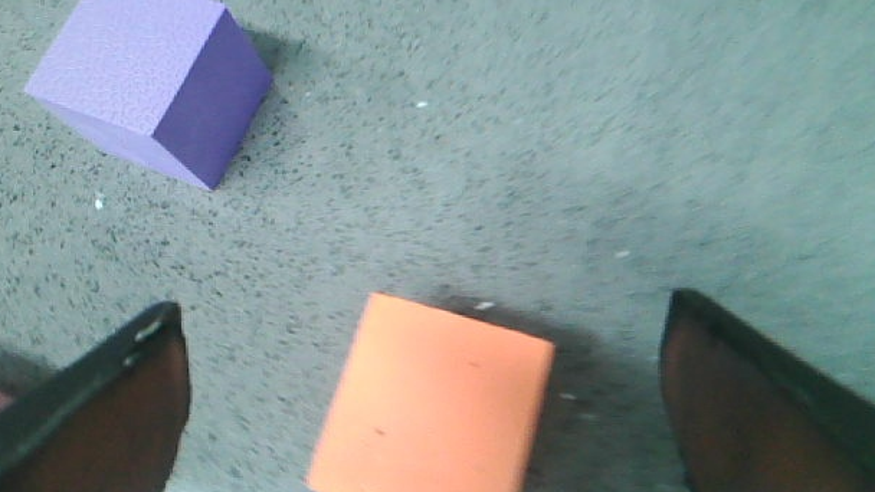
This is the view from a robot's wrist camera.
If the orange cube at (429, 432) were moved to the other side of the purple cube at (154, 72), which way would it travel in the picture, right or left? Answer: Left.
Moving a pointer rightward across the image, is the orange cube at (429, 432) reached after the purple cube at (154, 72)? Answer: Yes.
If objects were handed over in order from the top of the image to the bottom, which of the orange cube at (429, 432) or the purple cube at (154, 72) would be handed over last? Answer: The orange cube.
